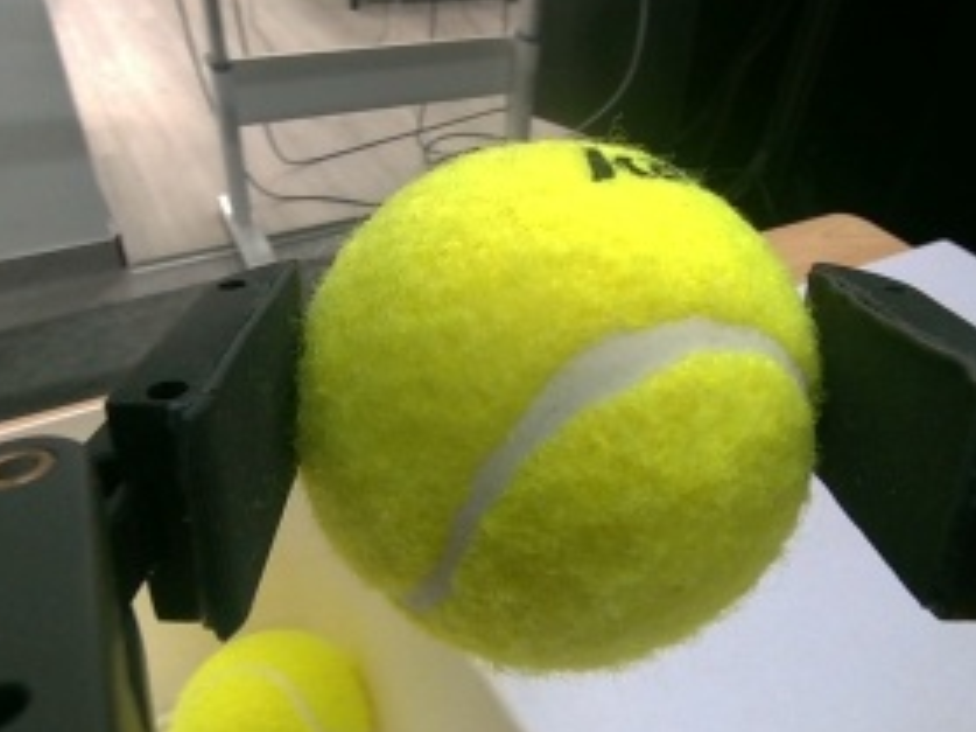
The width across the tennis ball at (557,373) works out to 5.4 centimeters.
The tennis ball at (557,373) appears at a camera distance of 6.6 centimeters.
